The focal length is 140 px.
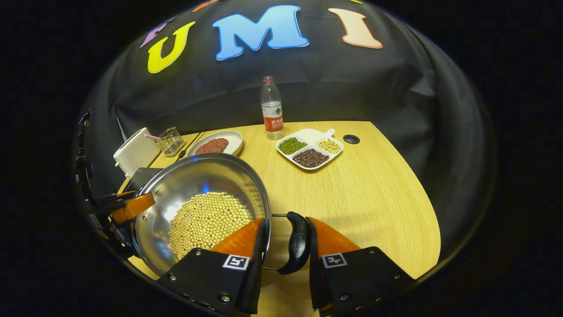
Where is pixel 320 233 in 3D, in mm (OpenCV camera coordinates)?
(32, 68, 102)

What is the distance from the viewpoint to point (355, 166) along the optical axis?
314 mm

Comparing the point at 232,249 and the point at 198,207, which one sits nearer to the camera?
the point at 232,249

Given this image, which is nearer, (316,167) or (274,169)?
(316,167)

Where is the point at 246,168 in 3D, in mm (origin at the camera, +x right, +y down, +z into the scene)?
(-51, 11, 197)

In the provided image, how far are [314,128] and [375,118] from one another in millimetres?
283

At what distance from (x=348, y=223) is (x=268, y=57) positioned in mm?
583

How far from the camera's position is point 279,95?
0.371 m

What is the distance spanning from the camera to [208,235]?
0.169 m

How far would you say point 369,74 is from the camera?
13.52 inches

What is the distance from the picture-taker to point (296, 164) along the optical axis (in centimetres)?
32.7

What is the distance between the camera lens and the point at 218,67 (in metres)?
0.384

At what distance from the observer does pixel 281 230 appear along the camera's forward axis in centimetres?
21.8

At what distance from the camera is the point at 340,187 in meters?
0.273

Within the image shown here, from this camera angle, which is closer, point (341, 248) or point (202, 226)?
point (341, 248)

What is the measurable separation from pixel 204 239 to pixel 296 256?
0.161 m

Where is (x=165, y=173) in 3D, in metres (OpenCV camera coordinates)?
(-0.237, 0.026, 0.211)

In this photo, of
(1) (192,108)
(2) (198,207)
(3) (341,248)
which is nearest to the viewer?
(3) (341,248)

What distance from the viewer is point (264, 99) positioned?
1.220 feet

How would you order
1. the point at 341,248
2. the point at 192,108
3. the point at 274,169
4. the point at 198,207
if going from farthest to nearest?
the point at 192,108 > the point at 274,169 > the point at 198,207 > the point at 341,248

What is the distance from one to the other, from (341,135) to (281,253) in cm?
41.0

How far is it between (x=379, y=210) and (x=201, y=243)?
319 mm

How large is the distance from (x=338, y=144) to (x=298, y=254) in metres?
0.345
